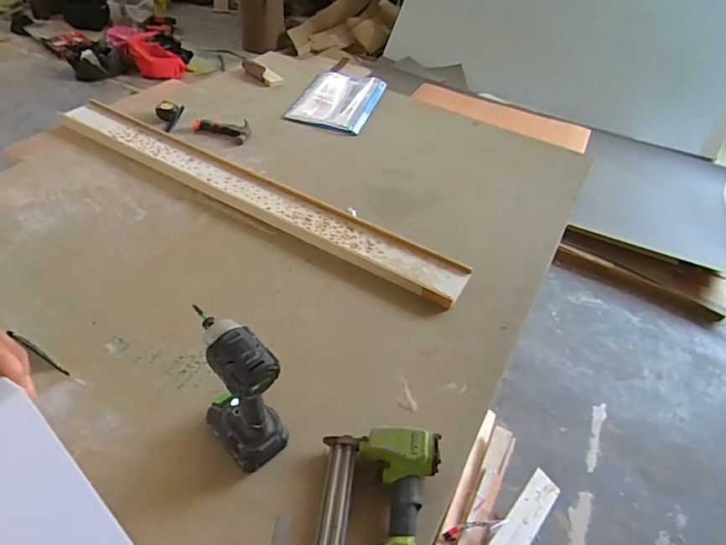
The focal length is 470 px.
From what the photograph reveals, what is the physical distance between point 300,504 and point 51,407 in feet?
1.34

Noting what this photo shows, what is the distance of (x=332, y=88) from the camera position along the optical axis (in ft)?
5.01

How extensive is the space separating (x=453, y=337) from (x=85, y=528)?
678 mm

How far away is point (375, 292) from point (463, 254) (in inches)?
9.93

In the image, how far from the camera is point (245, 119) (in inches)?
52.89

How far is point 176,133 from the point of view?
1.28m

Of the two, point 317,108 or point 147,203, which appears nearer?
point 147,203

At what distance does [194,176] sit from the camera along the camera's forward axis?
114.3 centimetres

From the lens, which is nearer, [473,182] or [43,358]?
[43,358]

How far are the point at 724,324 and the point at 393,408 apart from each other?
6.740ft

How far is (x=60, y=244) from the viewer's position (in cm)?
96.6

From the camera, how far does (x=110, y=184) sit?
1.11 meters

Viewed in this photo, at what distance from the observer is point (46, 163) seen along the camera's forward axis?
3.689 ft

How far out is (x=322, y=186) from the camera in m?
1.21

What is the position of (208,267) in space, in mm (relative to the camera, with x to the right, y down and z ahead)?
(-317, -9, 972)

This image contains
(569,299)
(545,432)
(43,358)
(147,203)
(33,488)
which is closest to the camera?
(33,488)

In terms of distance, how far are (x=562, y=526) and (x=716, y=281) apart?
1.39 metres

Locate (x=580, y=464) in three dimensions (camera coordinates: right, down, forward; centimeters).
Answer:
(70.7, 62.3, 154.4)

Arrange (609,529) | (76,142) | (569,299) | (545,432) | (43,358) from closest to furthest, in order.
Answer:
(43,358) → (76,142) → (609,529) → (545,432) → (569,299)

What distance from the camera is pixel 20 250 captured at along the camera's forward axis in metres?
0.94

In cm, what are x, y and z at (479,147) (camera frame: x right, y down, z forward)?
(33.3, -35.7, 136.3)

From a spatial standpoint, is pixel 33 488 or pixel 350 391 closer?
pixel 33 488

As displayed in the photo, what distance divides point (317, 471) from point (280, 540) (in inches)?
4.13
